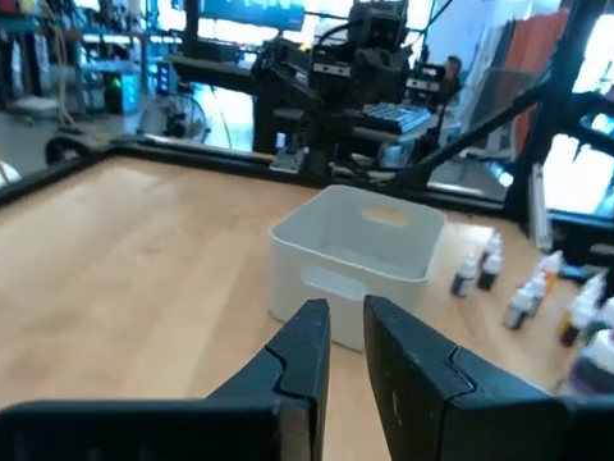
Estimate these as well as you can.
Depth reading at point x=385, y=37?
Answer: 55.2 centimetres
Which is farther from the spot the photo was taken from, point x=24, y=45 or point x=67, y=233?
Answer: point x=24, y=45
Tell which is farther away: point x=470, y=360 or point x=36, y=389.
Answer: point x=36, y=389
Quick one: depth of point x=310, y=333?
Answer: 8.2 centimetres
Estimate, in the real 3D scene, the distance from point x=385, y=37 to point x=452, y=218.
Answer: 32.3 centimetres
